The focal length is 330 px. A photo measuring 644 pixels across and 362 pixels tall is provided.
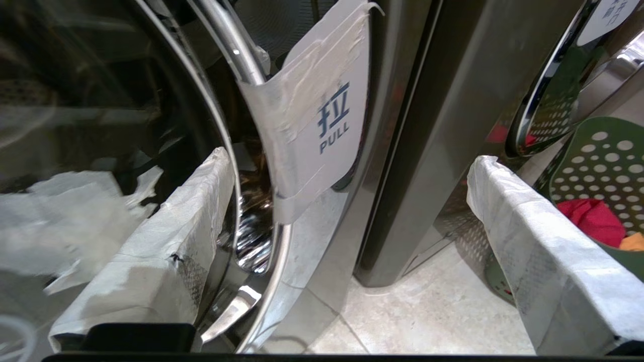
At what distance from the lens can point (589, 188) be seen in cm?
63.3

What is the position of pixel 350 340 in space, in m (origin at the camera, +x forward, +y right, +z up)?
(0.626, 0.057, -0.299)

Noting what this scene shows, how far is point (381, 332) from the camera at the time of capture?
636mm

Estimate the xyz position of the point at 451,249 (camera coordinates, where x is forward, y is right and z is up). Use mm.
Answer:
(744, 298, -146)

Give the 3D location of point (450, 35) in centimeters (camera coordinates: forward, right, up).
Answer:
(21.4, 8.5, 9.9)

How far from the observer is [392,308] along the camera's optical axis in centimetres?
66.3

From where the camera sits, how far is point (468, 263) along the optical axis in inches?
28.26

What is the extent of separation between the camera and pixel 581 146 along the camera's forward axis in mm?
594

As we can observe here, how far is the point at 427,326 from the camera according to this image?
25.38 inches

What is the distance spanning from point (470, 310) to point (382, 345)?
0.651ft

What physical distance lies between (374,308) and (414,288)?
0.099 metres

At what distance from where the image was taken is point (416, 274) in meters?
0.707

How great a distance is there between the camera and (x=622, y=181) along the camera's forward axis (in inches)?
23.38

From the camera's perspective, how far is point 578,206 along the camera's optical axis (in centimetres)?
62.8
